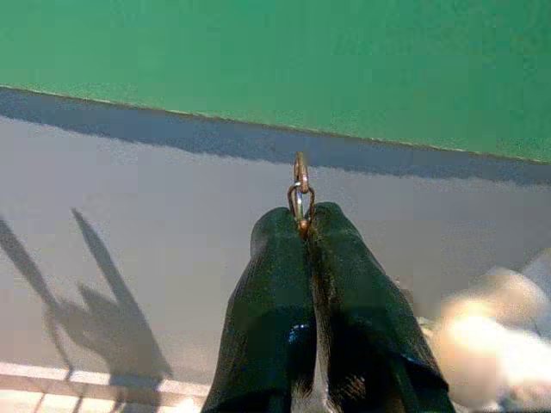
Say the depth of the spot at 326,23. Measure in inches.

7.4 in.

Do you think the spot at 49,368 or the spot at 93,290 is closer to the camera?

The spot at 93,290.

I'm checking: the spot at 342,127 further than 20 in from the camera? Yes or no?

No.

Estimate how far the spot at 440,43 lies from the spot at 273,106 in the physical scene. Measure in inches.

3.9 in.

